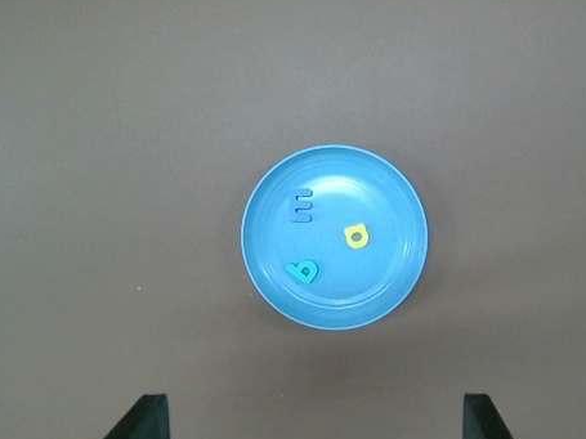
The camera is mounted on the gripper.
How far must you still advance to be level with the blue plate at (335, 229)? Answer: Around 15.2 in
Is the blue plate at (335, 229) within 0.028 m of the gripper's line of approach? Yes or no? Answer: Yes
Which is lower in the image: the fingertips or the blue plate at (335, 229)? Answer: The fingertips
